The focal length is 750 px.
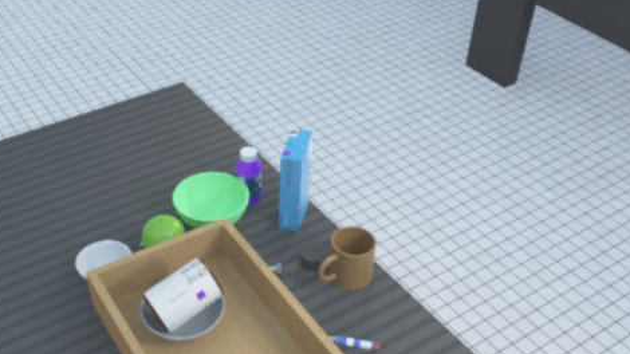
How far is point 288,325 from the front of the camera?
3.864 ft

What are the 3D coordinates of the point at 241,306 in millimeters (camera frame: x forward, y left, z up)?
(1232, 122, -217)

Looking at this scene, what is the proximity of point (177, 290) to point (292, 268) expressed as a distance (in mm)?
245

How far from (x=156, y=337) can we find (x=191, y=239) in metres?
0.18

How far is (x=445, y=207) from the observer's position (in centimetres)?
280.5

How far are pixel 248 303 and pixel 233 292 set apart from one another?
1.39 inches

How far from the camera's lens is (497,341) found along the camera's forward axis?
2312mm

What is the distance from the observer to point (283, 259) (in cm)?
132.9

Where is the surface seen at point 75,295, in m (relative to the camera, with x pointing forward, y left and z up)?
(1.236, 0.407, -0.202)

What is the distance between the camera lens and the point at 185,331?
1.18m

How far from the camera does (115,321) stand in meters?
1.10

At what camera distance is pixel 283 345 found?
1.17 m

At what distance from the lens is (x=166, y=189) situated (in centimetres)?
146.8

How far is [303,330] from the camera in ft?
3.72

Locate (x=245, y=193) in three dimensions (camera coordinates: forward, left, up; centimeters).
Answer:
(138.9, 13.0, -3.2)
